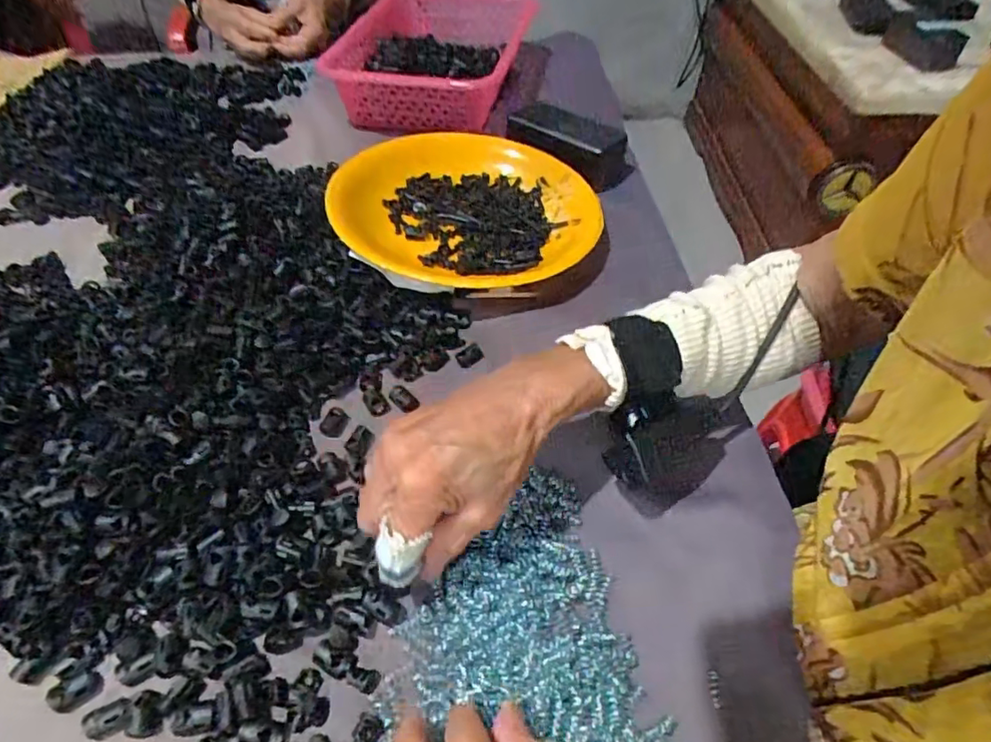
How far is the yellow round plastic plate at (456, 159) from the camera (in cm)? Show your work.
Edges: (325, 211), (603, 211)
Actual span: about 25.9 cm
Span in pixels = 603 - 325 = 278 px
Focal length: about 570 px
Distance = focal length * actual span / span in pixels = 570 * 25.9 / 278 = 53.1 cm
